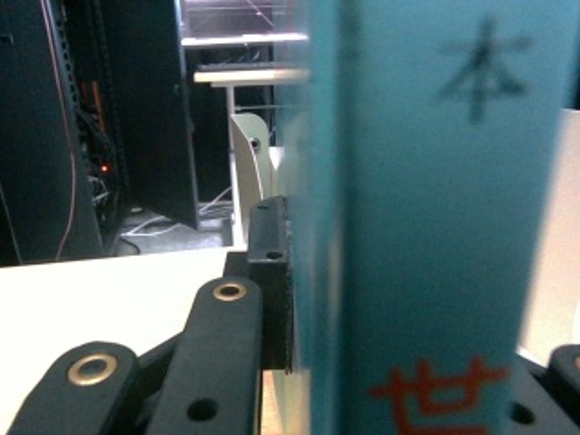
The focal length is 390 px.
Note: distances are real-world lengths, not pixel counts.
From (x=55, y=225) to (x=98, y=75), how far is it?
2.729ft

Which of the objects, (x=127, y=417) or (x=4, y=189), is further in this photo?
(x=4, y=189)

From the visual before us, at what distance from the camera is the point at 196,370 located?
2.37 inches

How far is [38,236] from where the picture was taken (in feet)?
4.32

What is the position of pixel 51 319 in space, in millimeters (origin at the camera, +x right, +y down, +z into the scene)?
(-208, 90, 331)

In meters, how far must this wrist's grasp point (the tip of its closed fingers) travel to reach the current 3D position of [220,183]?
1.97

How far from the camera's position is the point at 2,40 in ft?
3.65

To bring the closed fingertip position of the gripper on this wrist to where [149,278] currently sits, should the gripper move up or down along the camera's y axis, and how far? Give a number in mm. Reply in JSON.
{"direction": "down", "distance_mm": 55}

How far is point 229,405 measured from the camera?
5.5cm

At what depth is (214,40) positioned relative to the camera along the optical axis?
1.53 metres

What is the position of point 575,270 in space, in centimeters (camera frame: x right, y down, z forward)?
(17.7, 3.3, 25.3)

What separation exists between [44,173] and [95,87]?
0.72 meters

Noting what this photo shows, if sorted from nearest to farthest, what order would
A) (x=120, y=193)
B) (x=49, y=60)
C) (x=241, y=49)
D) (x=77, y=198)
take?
(x=49, y=60), (x=77, y=198), (x=241, y=49), (x=120, y=193)

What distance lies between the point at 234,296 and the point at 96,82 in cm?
202.7

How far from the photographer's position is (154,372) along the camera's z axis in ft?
0.24

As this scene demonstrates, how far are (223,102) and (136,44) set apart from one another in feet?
1.52

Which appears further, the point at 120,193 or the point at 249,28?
the point at 120,193

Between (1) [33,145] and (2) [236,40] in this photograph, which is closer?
(1) [33,145]

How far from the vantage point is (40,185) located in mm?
1259

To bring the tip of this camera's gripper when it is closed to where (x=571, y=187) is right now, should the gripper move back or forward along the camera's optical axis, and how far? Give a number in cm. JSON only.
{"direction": "forward", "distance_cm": 13.6}

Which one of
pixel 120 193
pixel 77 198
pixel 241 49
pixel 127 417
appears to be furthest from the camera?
pixel 120 193

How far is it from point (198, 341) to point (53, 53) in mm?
1371

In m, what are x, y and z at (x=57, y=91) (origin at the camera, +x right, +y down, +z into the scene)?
(-0.717, -0.388, 1.166)

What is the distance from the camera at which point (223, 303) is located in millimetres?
77

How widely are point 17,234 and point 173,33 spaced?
900mm

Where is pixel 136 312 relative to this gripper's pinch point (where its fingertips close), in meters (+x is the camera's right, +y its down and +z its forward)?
(-0.140, 0.077, 0.228)

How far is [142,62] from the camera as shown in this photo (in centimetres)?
157.9
